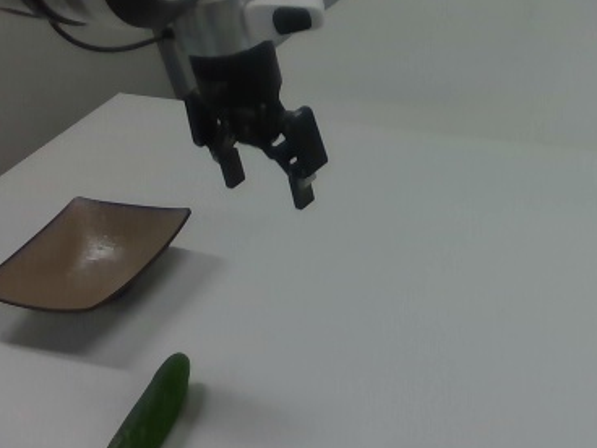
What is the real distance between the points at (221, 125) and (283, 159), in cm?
6.9
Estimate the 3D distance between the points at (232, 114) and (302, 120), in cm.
7.7
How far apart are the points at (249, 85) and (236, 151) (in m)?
0.13
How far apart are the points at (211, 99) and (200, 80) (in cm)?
1.9
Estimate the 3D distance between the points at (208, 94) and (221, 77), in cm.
2.6
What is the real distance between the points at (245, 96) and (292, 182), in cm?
9.6
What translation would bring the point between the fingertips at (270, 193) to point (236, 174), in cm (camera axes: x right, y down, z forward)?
-3.7, -1.9, 1.7
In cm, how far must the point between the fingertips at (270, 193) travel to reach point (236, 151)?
5.5
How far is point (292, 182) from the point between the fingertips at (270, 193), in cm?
5.9
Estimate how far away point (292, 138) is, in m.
0.87
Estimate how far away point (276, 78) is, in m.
0.88
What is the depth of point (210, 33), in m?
0.82
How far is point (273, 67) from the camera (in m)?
0.87
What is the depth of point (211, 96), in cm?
86.5
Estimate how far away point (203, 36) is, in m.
0.82
